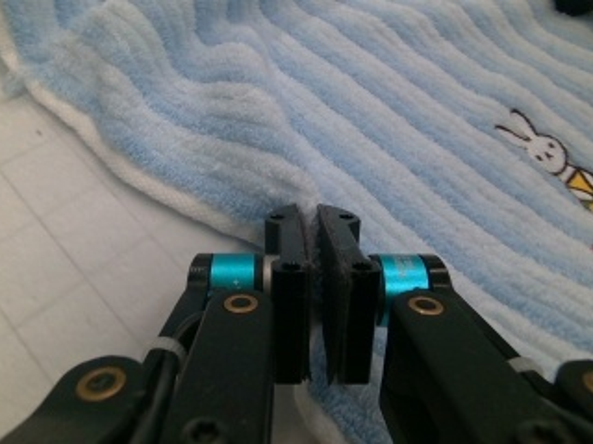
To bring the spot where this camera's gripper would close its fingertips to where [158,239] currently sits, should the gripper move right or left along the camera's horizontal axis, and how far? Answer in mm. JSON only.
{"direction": "left", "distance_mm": 41}

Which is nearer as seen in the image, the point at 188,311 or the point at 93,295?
the point at 188,311

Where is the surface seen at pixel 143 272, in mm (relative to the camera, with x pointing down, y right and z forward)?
(14, -41, 105)

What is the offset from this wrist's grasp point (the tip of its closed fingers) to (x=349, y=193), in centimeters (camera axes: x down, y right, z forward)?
(-1.6, 1.4, 0.6)

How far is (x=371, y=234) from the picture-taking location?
4.36 inches

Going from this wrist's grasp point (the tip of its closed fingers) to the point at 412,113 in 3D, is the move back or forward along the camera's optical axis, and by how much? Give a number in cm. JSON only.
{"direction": "forward", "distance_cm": 4.3}

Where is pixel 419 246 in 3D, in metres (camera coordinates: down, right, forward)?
(0.007, 0.033, 0.113)

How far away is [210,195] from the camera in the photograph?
0.101m

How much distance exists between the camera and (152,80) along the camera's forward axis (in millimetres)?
127

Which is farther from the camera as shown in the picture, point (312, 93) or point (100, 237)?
point (312, 93)

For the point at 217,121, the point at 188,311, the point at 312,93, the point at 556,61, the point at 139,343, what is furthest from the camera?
the point at 556,61

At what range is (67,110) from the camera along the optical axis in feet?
0.416

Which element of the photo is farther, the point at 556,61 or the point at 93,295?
the point at 556,61

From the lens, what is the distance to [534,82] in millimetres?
182

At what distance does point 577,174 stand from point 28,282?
18.6 centimetres

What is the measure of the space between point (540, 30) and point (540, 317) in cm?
16.6

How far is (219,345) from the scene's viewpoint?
2.38 inches

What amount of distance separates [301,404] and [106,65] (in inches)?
4.76

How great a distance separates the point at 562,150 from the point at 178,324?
0.522 ft

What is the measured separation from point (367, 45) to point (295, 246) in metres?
0.126

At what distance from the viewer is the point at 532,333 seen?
103mm

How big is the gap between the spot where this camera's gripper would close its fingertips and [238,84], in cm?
6.2

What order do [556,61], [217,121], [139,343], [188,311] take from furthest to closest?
[556,61] > [217,121] > [139,343] > [188,311]

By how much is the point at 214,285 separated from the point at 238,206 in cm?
2.7

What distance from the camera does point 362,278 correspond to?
0.252 ft

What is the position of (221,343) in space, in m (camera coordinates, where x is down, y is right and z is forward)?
(0.019, -0.012, 0.061)

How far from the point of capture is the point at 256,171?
0.111m
